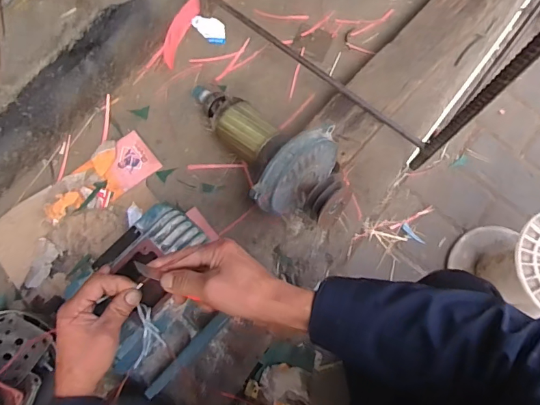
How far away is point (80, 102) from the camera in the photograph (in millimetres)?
766

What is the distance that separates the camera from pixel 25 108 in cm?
66.7

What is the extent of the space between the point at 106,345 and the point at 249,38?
2.130 ft

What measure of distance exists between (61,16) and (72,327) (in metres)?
0.487

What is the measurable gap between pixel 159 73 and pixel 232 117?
22.9 cm

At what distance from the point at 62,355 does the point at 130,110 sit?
501 millimetres

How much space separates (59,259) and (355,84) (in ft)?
2.010

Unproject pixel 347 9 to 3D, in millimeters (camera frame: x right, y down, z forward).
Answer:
(162, -408, 915)

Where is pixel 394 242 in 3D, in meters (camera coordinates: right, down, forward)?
(0.275, 0.087, 0.978)

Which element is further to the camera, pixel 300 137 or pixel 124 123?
pixel 124 123

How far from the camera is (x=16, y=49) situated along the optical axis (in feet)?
2.120

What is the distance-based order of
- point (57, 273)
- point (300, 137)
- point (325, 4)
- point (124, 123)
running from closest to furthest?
point (300, 137) < point (57, 273) < point (124, 123) < point (325, 4)

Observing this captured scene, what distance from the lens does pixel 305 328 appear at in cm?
42.0

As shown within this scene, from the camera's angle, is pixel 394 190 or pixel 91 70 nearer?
pixel 91 70

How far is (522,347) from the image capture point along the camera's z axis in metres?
0.346

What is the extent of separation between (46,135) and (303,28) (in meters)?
0.547

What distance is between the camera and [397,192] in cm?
101.0

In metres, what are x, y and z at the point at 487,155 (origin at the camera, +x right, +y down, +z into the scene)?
(0.516, -0.113, 1.057)

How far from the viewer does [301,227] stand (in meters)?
0.778

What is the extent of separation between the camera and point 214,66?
0.854 metres

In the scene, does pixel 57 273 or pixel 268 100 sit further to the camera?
pixel 268 100

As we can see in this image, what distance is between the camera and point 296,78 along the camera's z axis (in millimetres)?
858

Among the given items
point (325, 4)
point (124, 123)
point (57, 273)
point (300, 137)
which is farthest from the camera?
point (325, 4)
